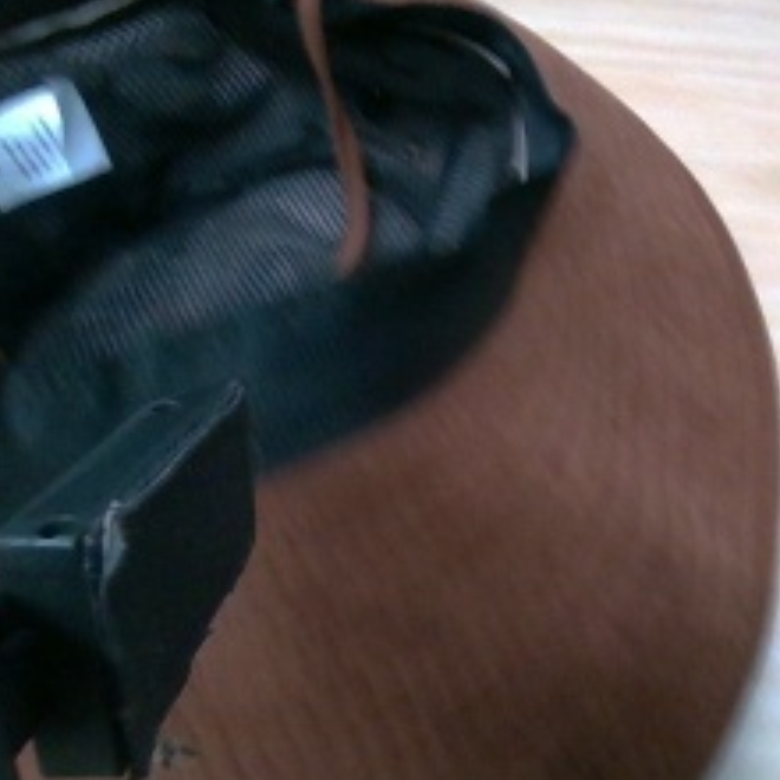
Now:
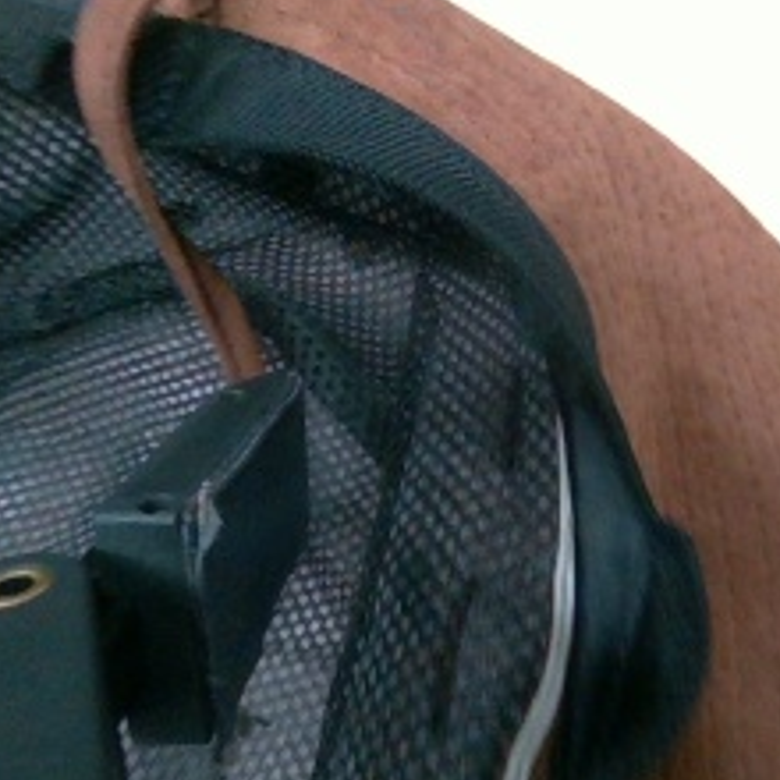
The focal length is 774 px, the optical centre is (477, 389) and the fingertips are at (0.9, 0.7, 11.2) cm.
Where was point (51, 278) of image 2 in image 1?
[237, 156]
